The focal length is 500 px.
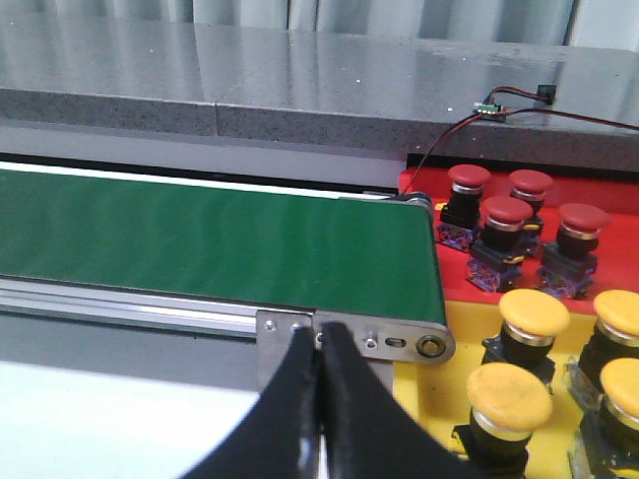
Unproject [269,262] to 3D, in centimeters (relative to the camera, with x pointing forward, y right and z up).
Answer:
(33.2, -3.3, -1.5)

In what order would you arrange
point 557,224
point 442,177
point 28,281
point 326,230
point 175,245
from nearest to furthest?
point 28,281, point 175,245, point 326,230, point 557,224, point 442,177

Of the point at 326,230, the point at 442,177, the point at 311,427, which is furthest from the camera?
the point at 442,177

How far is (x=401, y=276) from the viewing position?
325 millimetres

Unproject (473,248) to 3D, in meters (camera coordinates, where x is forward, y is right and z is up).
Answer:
(0.424, 0.130, -0.007)

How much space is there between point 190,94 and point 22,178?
0.720 feet

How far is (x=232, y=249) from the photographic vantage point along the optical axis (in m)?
0.344

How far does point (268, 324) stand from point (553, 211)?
401 millimetres

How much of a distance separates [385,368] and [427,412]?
0.148ft

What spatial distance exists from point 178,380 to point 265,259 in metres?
0.098

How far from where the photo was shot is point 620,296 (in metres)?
0.306

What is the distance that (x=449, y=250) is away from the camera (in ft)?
1.586

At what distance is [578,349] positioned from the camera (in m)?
0.366

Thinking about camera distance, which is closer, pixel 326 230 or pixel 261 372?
pixel 261 372

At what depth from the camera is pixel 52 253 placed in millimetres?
331

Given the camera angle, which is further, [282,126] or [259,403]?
[282,126]

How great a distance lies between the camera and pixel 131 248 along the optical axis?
0.340 metres

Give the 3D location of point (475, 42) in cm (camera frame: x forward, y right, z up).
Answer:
(100.5, 31.4, 39.7)

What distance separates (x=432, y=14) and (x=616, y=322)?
3.117 ft

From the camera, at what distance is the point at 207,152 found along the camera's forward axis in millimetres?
604

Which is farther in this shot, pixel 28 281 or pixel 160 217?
pixel 160 217

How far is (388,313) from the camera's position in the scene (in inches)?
11.45

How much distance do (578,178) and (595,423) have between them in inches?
14.19
